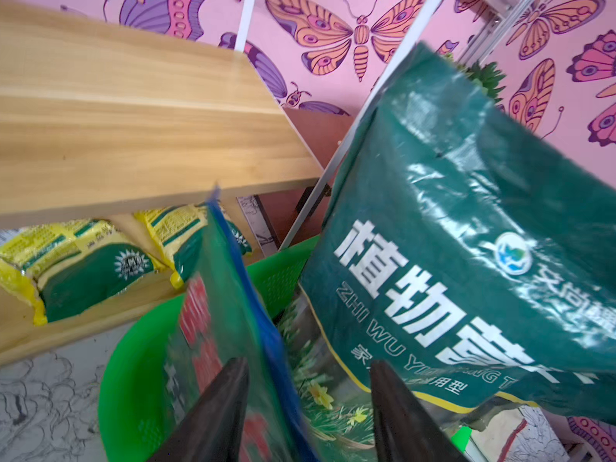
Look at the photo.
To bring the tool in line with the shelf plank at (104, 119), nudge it left.
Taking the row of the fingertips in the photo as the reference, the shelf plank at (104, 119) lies above it.
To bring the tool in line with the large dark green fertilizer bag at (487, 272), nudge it right.
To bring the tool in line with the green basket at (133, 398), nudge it left.
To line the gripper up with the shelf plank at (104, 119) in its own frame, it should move 13.7 centimetres left and 7.0 centimetres up.
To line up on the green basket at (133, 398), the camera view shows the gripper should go down.
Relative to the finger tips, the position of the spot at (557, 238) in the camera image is higher.
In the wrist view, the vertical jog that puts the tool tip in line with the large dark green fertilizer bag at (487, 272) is 1.7 centimetres up.
